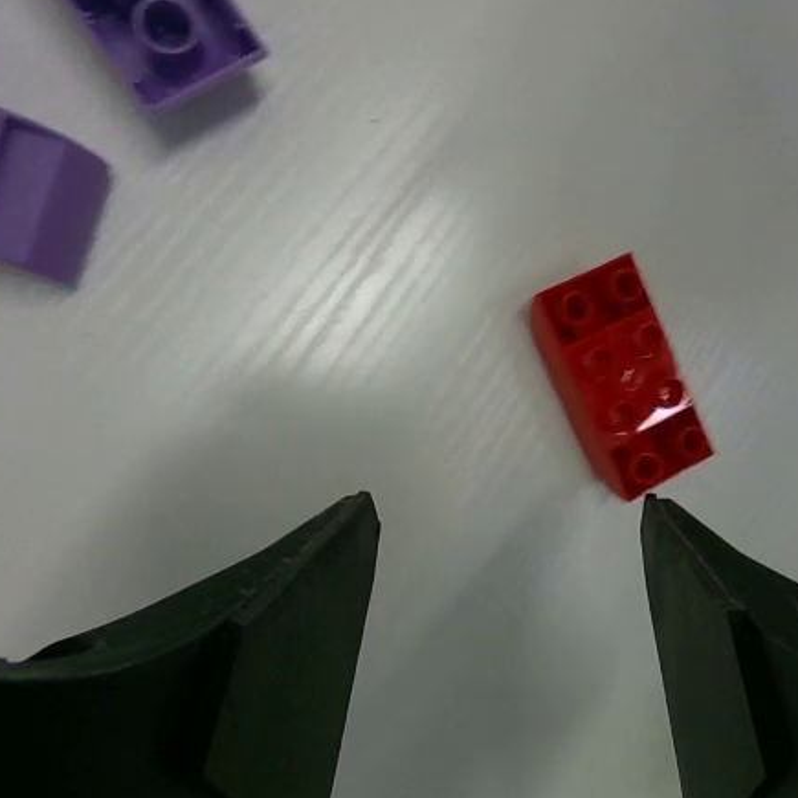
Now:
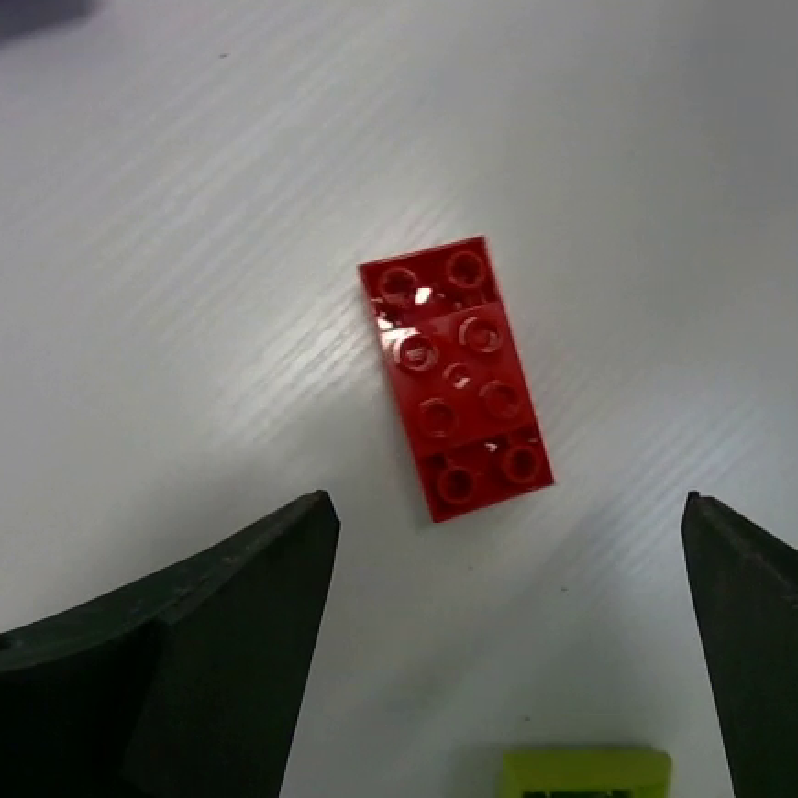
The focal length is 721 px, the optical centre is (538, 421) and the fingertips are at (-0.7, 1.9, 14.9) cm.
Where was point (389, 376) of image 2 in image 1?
[581, 386]
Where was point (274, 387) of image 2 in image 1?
[476, 408]
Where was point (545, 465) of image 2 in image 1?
[707, 439]
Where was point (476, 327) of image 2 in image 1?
[643, 333]
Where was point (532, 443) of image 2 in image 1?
[697, 423]
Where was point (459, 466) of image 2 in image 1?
[644, 452]
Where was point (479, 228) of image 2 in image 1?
[627, 247]
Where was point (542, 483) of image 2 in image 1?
[707, 454]
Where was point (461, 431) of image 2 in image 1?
[640, 423]
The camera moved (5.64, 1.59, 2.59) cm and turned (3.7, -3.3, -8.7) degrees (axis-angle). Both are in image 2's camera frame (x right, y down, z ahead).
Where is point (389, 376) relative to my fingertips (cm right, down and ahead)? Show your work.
Same point in image 1: (581, 386)
Lens distortion: small
Corrected for the turn = (581, 386) rotated by (-3.7, 3.3, 8.7) degrees = (624, 442)
Shift in x = 624 - 389 = 235 px
Pixels from centre = 624 - 538 = 86 px
Depth = (focal length * move right - pixels from centre * move ahead) / shift = (721 * 5.64 - 86 * 2.59) / 235 = (4066.44 - 222.74) / 235 = 3843.7 / 235 = 16.4 cm
Right of the camera = (x - centre x) * depth / focal length = (389 - 538) * 16.4 / 721 = -3.4 cm
Down from the camera = (y - centre y) * depth / focal length = (376 - 421) * 16.4 / 721 = -1.0 cm
From the fingertips = (right, down, depth) - fingertips = (-3.4, -1.0, 16.4) - (-0.7, 1.9, 14.9) = (-2.7, -2.9, 1.5) cm
Is that point where the fingertips would close? no
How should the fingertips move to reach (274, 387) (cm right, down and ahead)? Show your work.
Same point in image 1: (476, 408)
Lens distortion: small
Corrected for the turn = (476, 408) rotated by (-3.7, 3.3, 8.7) degrees = (517, 448)
Shift in x = 517 - 274 = 243 px
Pixels from centre = 517 - 538 = -21 px
Depth = (focal length * move right - pixels from centre * move ahead) / shift = (721 * 5.64 - (-21) * 2.59) / 243 = (4066.44 - (-54.39)) / 243 = 4120.83 / 243 = 17.0 cm
Right of the camera = (x - centre x) * depth / focal length = (274 - 538) * 17.0 / 721 = -6.2 cm
Down from the camera = (y - centre y) * depth / focal length = (387 - 421) * 17.0 / 721 = -0.8 cm
From the fingertips = (right, down, depth) - fingertips = (-6.2, -0.8, 17.0) - (-0.7, 1.9, 14.9) = (-5.5, -2.7, 2.1) cm
Is that point where the fingertips would close? no
